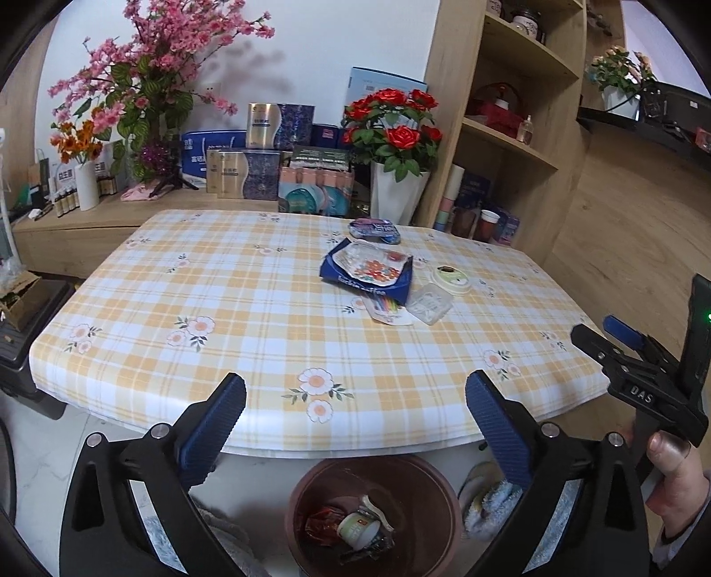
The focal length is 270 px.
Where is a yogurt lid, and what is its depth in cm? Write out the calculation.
Pixel: (450, 279)
Edges: (434, 269), (469, 290)
Size in the image = √((469 - 434)² + (290 - 269)²) = 41 px
Real size ≈ 8.1 cm
Distance from the camera = focal length × real size / size in the image = 270 × 8.1 / 41 = 53.3 cm
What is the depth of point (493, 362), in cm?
36.9
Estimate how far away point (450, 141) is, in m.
0.620
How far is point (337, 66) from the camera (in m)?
0.737
